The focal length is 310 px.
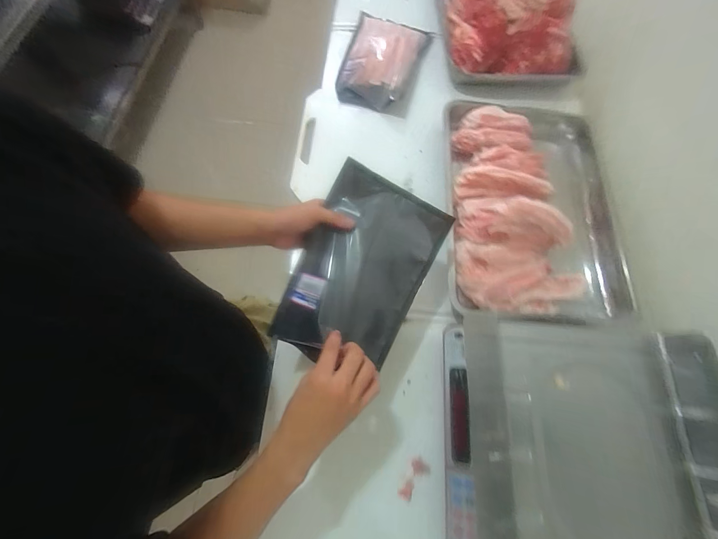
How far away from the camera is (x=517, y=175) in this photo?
61.2 cm

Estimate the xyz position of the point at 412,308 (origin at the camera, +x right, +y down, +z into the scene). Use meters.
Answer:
(0.101, 0.074, 0.584)

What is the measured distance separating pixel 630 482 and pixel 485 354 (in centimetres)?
23.1

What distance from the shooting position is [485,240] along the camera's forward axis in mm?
574

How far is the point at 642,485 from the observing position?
40.4cm

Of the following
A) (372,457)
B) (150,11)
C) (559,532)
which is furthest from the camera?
(150,11)

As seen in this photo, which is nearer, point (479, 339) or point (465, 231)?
point (479, 339)

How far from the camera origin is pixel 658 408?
43.6 centimetres

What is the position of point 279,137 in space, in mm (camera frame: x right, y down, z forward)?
(-527, -881, 2060)

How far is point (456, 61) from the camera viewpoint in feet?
2.469

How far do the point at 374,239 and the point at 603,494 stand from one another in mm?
461

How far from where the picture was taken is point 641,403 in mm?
440

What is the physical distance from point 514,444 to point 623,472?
148 millimetres

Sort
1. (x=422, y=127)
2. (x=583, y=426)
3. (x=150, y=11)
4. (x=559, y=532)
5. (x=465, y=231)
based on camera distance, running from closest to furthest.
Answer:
(x=559, y=532), (x=583, y=426), (x=465, y=231), (x=422, y=127), (x=150, y=11)

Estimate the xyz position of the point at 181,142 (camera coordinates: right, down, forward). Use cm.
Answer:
(-120.7, -86.1, 209.9)

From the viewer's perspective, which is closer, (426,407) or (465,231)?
(426,407)

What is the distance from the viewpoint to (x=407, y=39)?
2.512ft

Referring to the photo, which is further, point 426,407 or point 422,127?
point 422,127

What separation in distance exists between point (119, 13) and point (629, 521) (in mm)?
2570

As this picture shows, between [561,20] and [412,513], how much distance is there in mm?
1045

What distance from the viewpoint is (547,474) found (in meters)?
0.409

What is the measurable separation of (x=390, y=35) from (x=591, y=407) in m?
0.876

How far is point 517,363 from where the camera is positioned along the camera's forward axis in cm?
45.7
